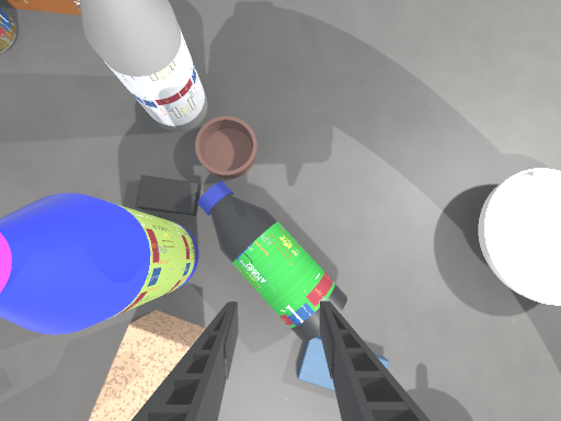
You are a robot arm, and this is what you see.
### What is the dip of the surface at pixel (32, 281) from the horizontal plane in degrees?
63

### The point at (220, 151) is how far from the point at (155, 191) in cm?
7

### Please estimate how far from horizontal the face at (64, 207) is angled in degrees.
63

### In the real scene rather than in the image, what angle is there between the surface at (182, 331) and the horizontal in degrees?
90

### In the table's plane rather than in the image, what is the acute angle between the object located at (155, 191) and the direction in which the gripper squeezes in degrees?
8

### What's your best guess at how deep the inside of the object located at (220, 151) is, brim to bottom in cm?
2

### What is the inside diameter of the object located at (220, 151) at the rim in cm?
5

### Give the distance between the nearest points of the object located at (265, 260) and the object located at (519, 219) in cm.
13

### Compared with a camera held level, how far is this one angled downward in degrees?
82

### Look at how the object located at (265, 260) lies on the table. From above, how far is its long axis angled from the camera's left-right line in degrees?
47

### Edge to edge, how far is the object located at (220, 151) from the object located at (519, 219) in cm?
21

